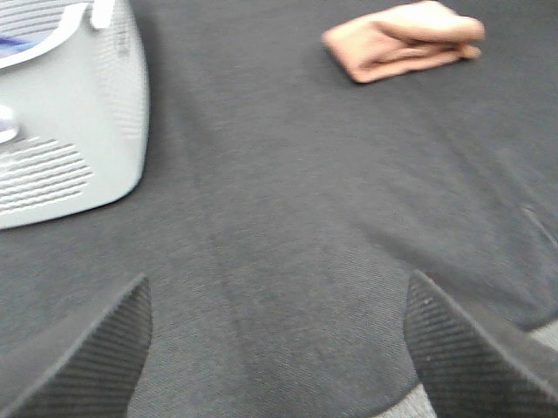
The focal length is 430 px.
Measured from the camera, the spot at pixel <282, 134> is 503 mm away.
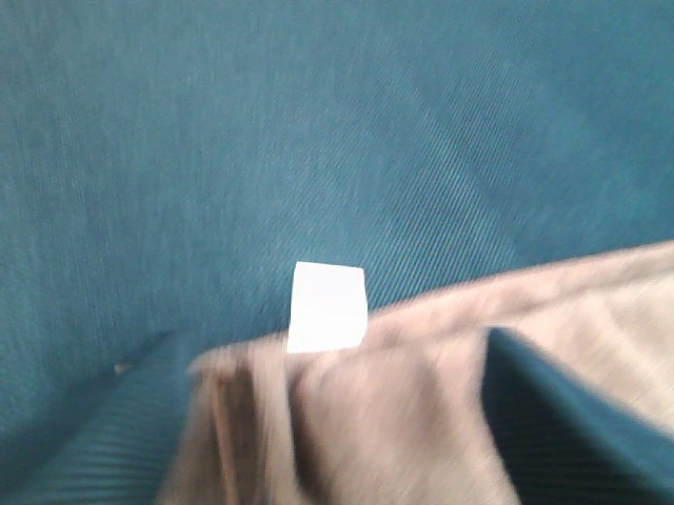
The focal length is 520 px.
Measured from the camera, the spot at pixel <467, 430> is 182 mm away.
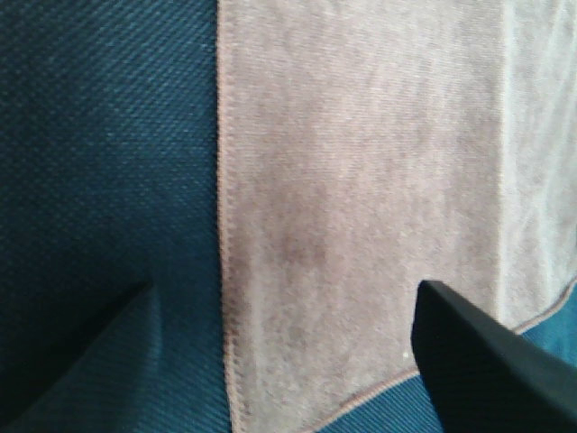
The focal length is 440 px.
Measured from the camera, the spot at pixel <187, 327> is 127 mm away.
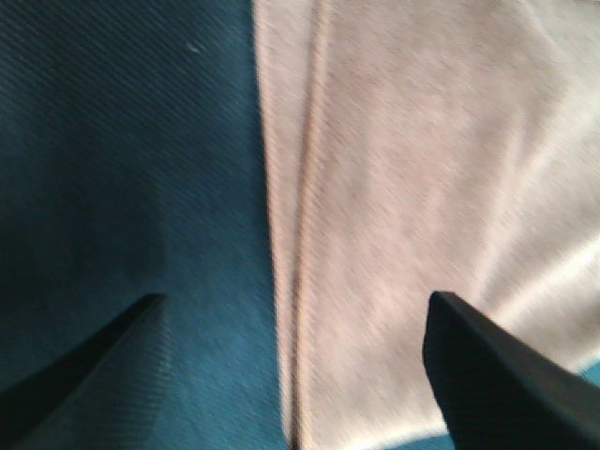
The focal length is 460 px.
Measured from the camera, the spot at pixel <273, 352> is 159 mm away.
